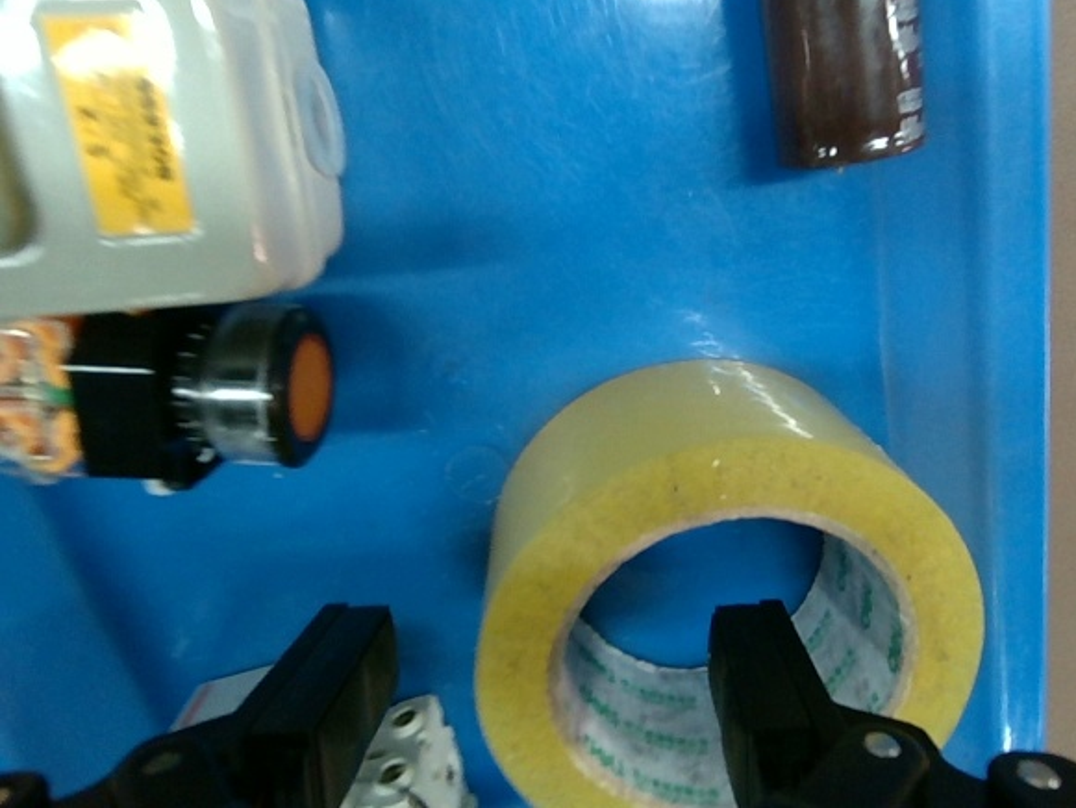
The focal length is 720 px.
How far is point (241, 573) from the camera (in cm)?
18.8
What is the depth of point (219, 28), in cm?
10.5
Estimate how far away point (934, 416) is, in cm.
17.3
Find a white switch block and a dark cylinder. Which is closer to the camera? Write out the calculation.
White switch block: pixel (399, 757), depth ≈ 18.4 cm
Dark cylinder: pixel (841, 39), depth ≈ 13.4 cm
Compare the depths: 13.4 < 18.4
Answer: dark cylinder
